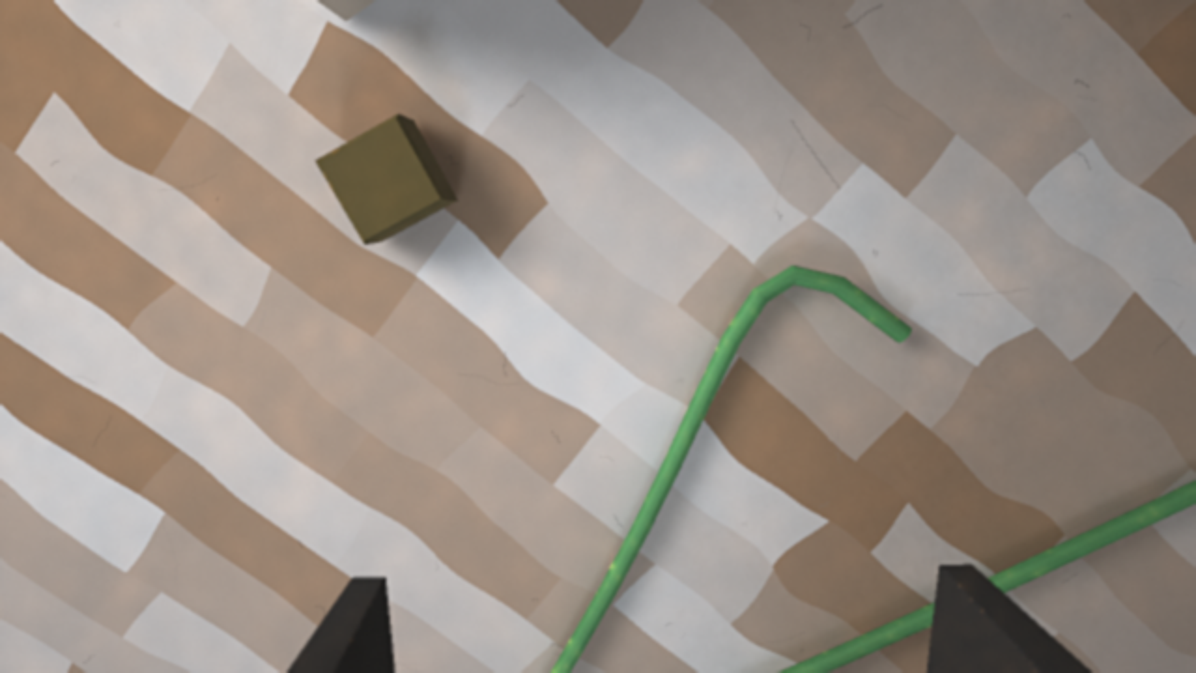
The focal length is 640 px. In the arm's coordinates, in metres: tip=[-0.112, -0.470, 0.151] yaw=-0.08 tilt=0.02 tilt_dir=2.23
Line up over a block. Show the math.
Block: pixel (385, 180)
Going straight down, the gripper lands at: (629, 414)
Gap right in the picture ≈ -0.062 m
Gap up in the picture ≈ 0.068 m
Picture right, in the arm's axes = (cos(yaw), sin(yaw)) = (cos(-0.08), sin(-0.08)) = (0.997, -0.080)
Picture up, in the arm's axes = (-sin(yaw), cos(yaw)) = (0.080, 0.997)
Move = gap right × picture right + gap up × picture up = -0.062 × (0.997, -0.080) + 0.068 × (0.080, 0.997) = (-0.056, 0.073) m
Goal = tip + move = (-0.112, -0.470) + (-0.056, 0.073) = (-0.168, -0.397) m
Distance to move = √((-0.056)² + 0.073²) = 0.092 m
Lined up already (within 0.02 m)? 0.092 ≥ 0.02, so no
